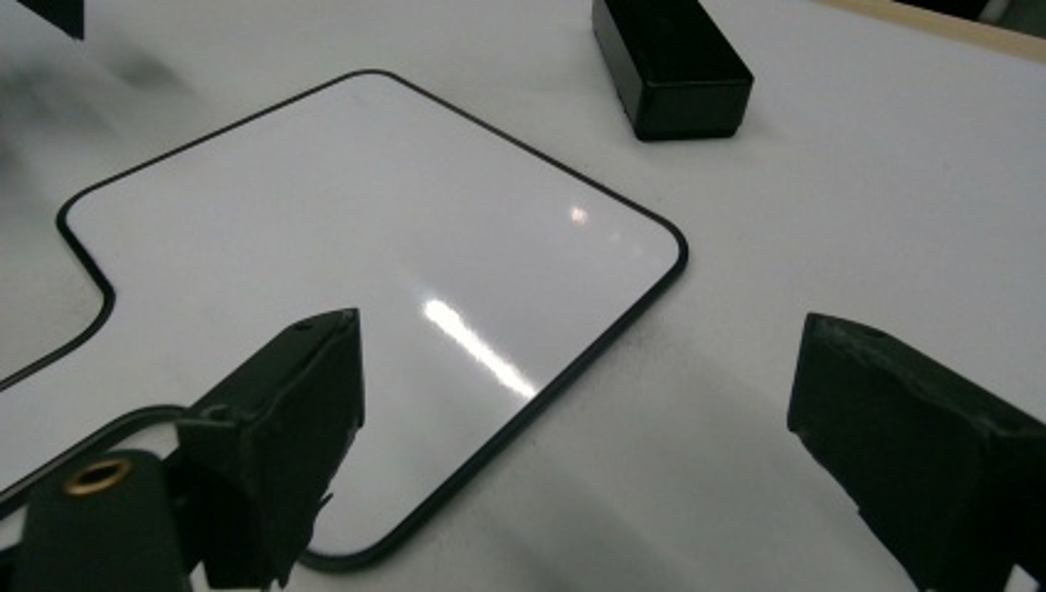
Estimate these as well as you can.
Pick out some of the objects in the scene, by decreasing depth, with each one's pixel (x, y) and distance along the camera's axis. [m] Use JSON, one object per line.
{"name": "black rectangular block", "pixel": [674, 75], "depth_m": 0.229}
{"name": "black rectangular block", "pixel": [951, 474], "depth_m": 0.079}

